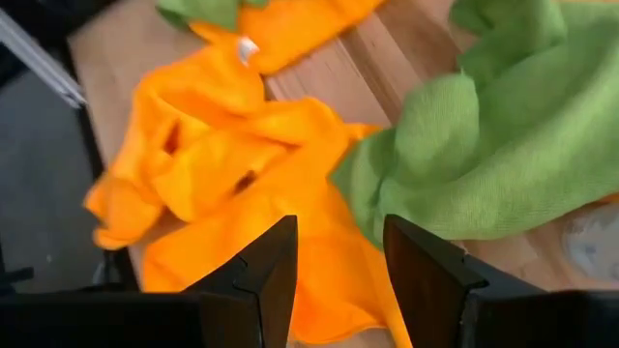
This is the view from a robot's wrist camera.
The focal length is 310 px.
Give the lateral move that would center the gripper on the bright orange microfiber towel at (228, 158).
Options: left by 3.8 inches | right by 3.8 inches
left by 3.8 inches
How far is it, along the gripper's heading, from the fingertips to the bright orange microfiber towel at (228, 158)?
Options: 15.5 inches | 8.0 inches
8.0 inches
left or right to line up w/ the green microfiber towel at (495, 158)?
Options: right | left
right
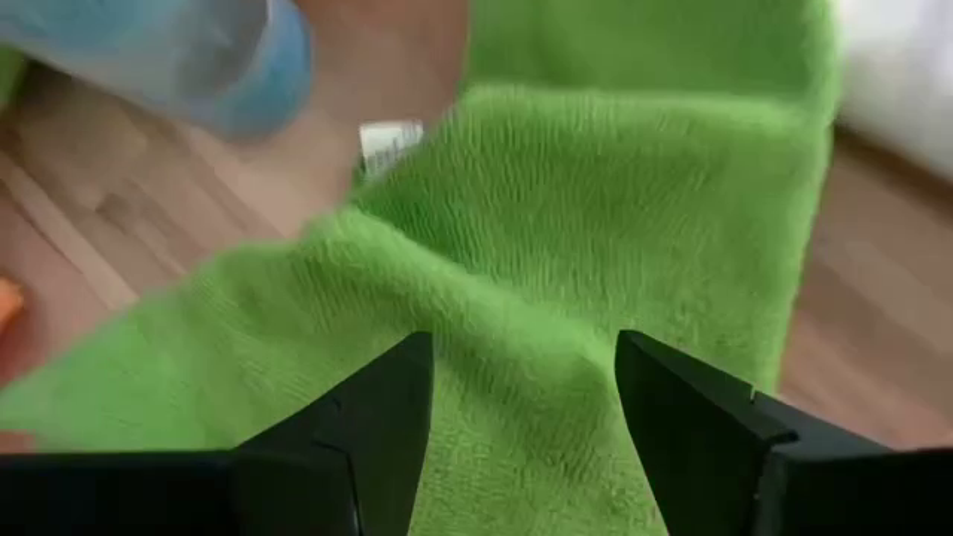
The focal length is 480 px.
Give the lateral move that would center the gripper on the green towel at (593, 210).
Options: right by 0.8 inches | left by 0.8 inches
right by 0.8 inches
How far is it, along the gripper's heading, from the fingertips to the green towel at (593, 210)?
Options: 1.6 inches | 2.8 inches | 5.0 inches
1.6 inches
